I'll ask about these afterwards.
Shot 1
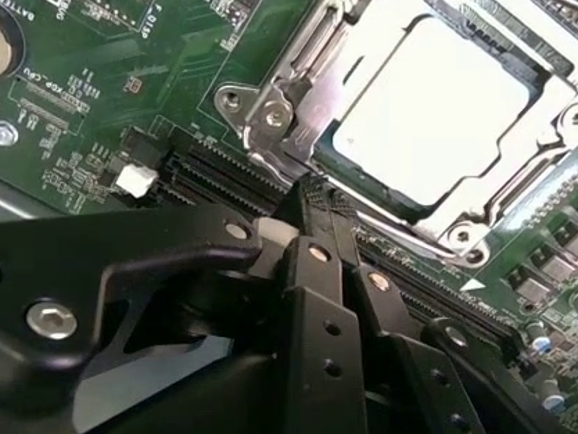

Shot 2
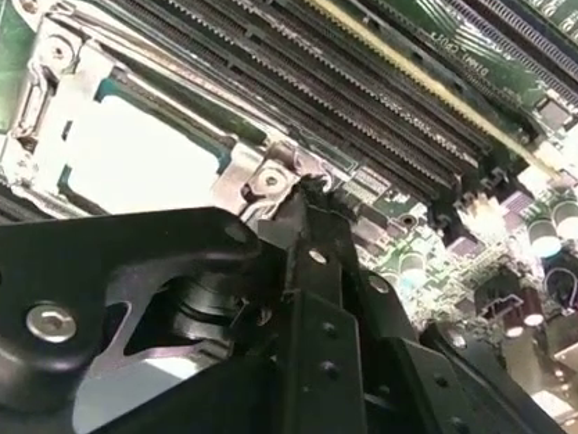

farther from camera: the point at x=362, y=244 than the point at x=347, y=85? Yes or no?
yes
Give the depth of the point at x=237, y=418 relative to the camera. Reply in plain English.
From the viewpoint of this photo, the point at x=237, y=418 is 0.07m away.
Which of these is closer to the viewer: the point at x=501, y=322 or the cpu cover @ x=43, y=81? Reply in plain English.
Out of the point at x=501, y=322 and the cpu cover @ x=43, y=81, closest to the camera is the cpu cover @ x=43, y=81.
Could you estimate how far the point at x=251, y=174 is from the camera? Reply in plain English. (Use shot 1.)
The point at x=251, y=174 is at a depth of 0.17m.
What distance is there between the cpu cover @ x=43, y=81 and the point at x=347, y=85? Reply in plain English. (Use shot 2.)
The direct distance between the cpu cover @ x=43, y=81 and the point at x=347, y=85 works out to 0.09m.
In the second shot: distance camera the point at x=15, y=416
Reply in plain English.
Looking through the camera, the point at x=15, y=416 is about 0.07m away.
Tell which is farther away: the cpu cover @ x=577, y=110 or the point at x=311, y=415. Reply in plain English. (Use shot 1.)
Depth comparison of the cpu cover @ x=577, y=110 and the point at x=311, y=415: the farther is the cpu cover @ x=577, y=110.
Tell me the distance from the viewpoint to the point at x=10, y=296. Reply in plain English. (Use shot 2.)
The distance between the lens and the point at x=10, y=296 is 0.07m.
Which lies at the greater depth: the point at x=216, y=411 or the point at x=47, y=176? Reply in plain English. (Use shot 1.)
Of the point at x=216, y=411 and the point at x=47, y=176, the one farther from the camera is the point at x=47, y=176.
